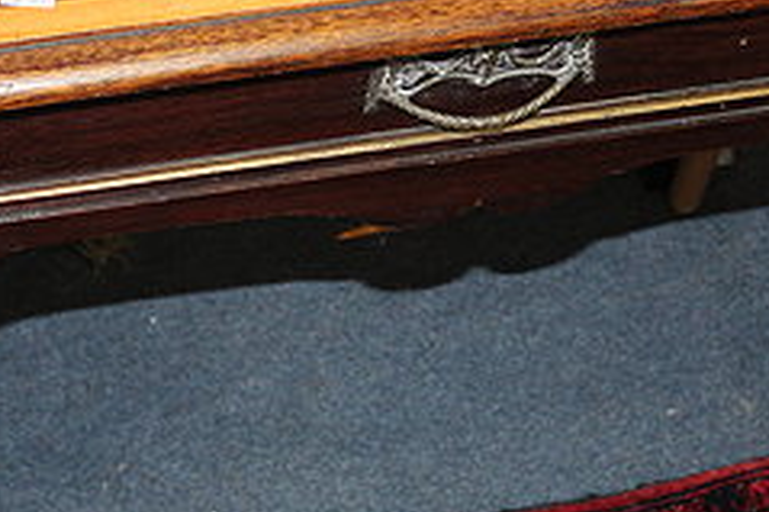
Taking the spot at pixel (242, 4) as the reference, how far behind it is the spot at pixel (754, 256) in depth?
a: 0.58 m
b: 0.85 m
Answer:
b
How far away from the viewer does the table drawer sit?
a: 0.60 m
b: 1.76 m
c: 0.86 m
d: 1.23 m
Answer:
b
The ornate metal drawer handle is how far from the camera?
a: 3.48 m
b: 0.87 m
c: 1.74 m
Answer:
c
